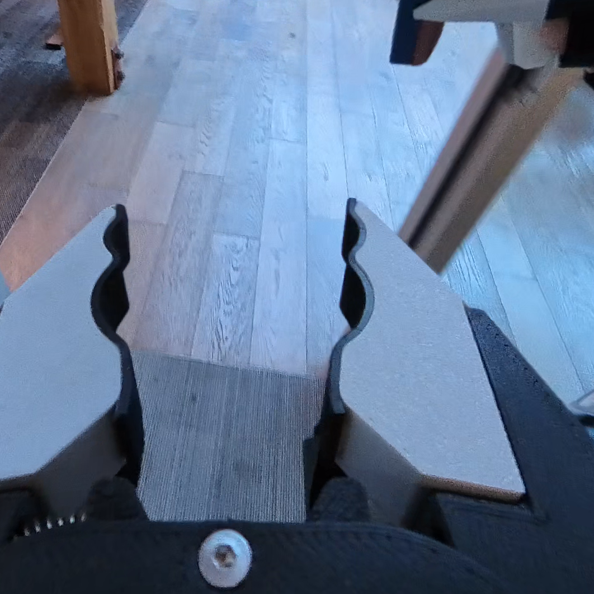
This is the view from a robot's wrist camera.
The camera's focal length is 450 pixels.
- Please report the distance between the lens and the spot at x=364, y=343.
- 9 cm
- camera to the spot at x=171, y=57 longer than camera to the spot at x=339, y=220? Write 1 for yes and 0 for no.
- 1
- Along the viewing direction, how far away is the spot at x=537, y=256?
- 179 cm
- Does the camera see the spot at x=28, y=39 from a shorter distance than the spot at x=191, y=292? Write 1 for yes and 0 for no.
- 0
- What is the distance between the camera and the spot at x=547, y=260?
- 178 cm
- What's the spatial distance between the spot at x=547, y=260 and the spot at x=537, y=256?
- 3 cm
